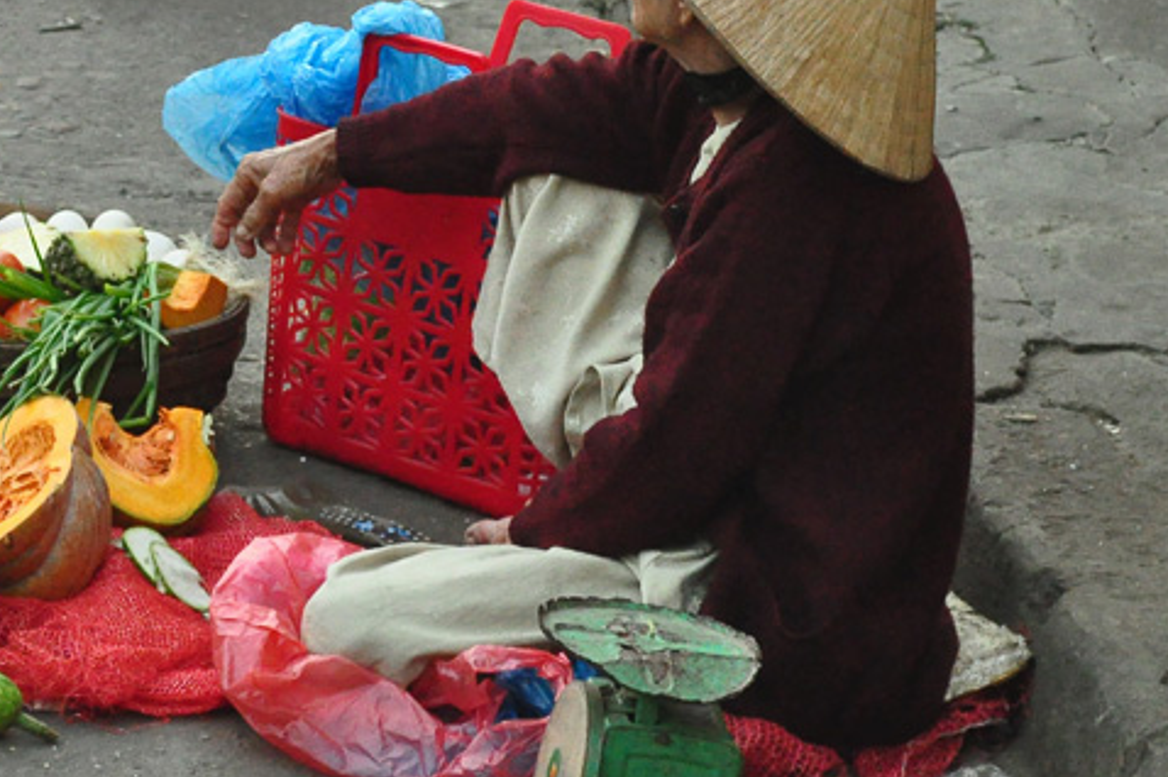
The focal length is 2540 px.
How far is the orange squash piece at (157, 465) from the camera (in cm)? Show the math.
Edges: (97, 464), (217, 464)
True size ~ 17.3 cm
Apparent size = 217 - 97 = 120 px
Distance = focal length * true size / apparent size = 2540 * 17.3 / 120 = 366.2 cm
